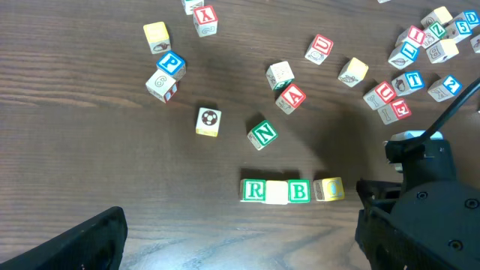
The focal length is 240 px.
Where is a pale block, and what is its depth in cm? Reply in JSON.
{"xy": [205, 19], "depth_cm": 36.5}
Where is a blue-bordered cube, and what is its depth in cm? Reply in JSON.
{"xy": [170, 64], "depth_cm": 33.8}
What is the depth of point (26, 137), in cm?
31.5
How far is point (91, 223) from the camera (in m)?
0.08
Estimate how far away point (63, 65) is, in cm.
34.4
